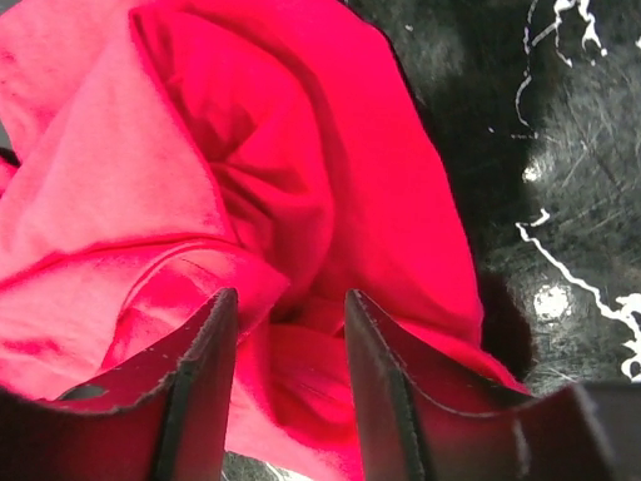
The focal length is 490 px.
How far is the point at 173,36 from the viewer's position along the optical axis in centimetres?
14.5

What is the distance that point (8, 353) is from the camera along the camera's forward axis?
226 mm

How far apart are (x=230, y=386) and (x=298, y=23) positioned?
0.113 metres

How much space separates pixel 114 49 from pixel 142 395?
0.111 meters

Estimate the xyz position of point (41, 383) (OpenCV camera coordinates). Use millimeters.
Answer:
(-144, 74, 244)

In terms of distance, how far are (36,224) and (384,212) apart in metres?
0.133

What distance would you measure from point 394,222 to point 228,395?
0.080 meters

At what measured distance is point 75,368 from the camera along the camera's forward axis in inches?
8.77

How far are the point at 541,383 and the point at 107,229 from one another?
0.553 feet

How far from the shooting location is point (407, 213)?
0.551 ft

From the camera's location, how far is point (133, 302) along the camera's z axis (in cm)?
18.3

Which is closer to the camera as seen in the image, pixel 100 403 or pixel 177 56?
pixel 100 403

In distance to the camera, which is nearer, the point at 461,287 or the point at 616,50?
the point at 616,50

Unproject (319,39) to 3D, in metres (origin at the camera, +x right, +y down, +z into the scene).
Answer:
(0.000, -0.064, 0.157)

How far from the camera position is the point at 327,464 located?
0.164 metres

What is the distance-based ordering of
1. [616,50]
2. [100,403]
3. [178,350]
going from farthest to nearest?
[616,50]
[178,350]
[100,403]

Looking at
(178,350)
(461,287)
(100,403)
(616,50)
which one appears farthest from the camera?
(461,287)

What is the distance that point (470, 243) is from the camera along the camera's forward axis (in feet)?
0.564

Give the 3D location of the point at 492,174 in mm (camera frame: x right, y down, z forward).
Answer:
(56, -21, 161)

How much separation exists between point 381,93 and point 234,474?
0.204 meters

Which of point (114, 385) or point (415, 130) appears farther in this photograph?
point (415, 130)

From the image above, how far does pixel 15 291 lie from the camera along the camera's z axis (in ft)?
0.676

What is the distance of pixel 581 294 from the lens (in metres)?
0.166
